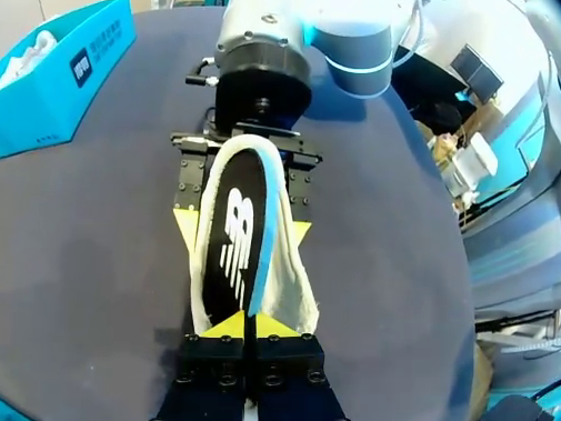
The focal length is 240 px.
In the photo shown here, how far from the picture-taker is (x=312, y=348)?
0.255ft

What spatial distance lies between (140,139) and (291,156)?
0.209 m

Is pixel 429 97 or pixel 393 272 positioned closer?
pixel 393 272

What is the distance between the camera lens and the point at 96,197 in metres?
0.214

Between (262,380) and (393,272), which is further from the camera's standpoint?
(393,272)

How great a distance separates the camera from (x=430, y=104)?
773mm

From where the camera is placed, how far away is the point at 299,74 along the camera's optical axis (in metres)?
0.136

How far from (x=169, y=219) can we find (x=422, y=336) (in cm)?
34.5

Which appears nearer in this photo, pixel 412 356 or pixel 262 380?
pixel 262 380

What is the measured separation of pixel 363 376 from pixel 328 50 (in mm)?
387

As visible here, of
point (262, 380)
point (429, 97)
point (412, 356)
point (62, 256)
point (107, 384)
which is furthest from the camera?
point (429, 97)

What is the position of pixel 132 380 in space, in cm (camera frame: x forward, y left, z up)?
(14.6, 13.6, -16.3)

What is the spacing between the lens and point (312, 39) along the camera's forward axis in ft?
0.804

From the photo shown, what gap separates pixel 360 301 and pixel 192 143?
9.16 inches

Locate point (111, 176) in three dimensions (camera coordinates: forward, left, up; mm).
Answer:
(230, 203, 45)

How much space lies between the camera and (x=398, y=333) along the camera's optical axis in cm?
23.1

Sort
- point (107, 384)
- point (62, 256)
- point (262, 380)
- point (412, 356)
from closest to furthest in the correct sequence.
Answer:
point (262, 380) < point (107, 384) < point (62, 256) < point (412, 356)

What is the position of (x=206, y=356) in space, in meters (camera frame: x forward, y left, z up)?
(0.069, 0.025, -0.052)

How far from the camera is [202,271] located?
0.143m

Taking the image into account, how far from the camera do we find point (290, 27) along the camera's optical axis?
187 millimetres

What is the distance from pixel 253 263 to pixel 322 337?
16.0cm

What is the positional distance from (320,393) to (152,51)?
57.4cm

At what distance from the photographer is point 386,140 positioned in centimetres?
37.2
